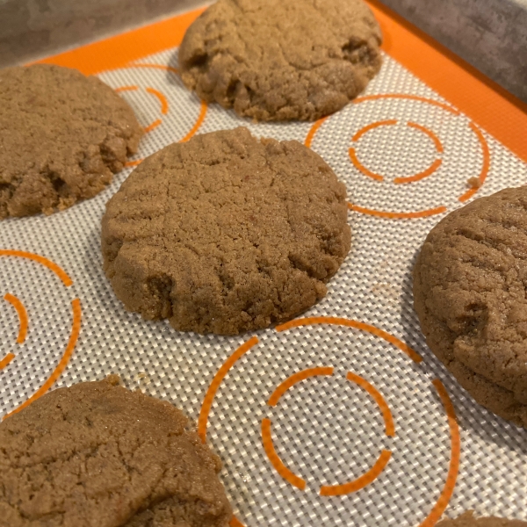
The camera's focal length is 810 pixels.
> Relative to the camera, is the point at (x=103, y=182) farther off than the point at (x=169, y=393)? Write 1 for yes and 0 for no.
1
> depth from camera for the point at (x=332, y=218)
~24.5 cm.
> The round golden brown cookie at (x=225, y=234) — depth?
~24.0 cm.
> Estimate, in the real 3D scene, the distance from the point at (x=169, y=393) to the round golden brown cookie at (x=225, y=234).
~5.0 cm.
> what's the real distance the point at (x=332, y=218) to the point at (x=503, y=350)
~6.5 cm.
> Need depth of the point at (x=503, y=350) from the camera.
~21.1 cm.
